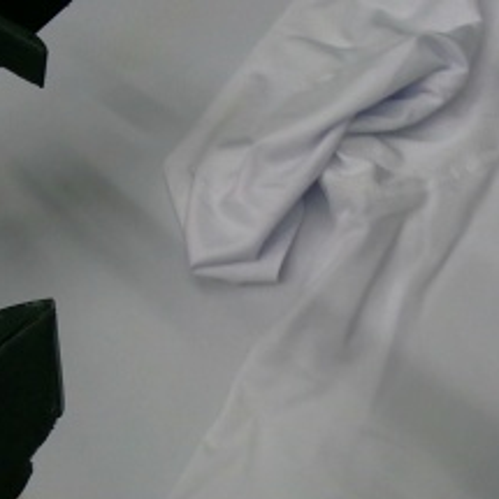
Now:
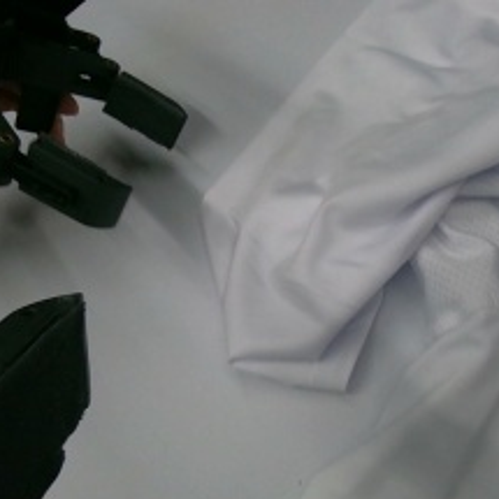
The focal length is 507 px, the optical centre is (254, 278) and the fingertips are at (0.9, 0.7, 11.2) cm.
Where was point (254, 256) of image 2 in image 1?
[205, 192]
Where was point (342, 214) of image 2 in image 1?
[266, 152]
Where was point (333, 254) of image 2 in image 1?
[261, 180]
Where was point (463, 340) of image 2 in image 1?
[352, 225]
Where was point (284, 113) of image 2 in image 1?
[227, 91]
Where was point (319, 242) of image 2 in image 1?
[251, 173]
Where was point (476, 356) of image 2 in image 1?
[361, 233]
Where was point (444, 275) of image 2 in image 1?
[340, 185]
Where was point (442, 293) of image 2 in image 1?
[338, 198]
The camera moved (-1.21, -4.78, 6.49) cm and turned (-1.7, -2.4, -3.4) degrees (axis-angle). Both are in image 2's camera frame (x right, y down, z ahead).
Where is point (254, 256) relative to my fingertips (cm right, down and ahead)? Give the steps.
Same point in image 1: (205, 192)
Lens distortion: small
Without the rotation = (205, 192) rotated by (1.7, 2.4, 3.4) degrees = (232, 175)
Shift in y = 175 - 256 = -81 px
Pixels from centre = 175 - 278 = -103 px
Depth = (focal length * move down - pixels from centre * move ahead) / shift = (507 * (-4.78) - (-103) * 6.49) / (-81) = (-2423.46 - (-668.47)) / (-81) = -1754.99 / (-81) = 21.7 cm
Right of the camera = (x - centre x) * depth / focal length = (254 - 254) * 21.7 / 507 = 0.0 cm
Down from the camera = (y - centre y) * depth / focal length = (256 - 278) * 21.7 / 507 = -0.9 cm
From the fingertips = (right, down, depth) - fingertips = (0.0, -0.9, 21.7) - (0.9, 0.7, 11.2) = (-0.9, -1.6, 10.5) cm
Between the fingers? no
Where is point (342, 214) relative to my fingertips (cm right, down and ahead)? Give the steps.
Same point in image 1: (266, 152)
Lens distortion: small
Without the rotation = (266, 152) rotated by (1.7, 2.4, 3.4) degrees = (295, 137)
Shift in y = 137 - 214 = -77 px
Pixels from centre = 137 - 278 = -141 px
Depth = (focal length * move down - pixels from centre * move ahead) / shift = (507 * (-4.78) - (-141) * 6.49) / (-77) = (-2423.46 - (-915.09)) / (-77) = -1508.37 / (-77) = 19.6 cm
Right of the camera = (x - centre x) * depth / focal length = (342 - 254) * 19.6 / 507 = 3.4 cm
Down from the camera = (y - centre y) * depth / focal length = (214 - 278) * 19.6 / 507 = -2.5 cm
From the fingertips = (right, down, depth) - fingertips = (3.4, -2.5, 19.6) - (0.9, 0.7, 11.2) = (2.5, -3.2, 8.4) cm
Between the fingers? no
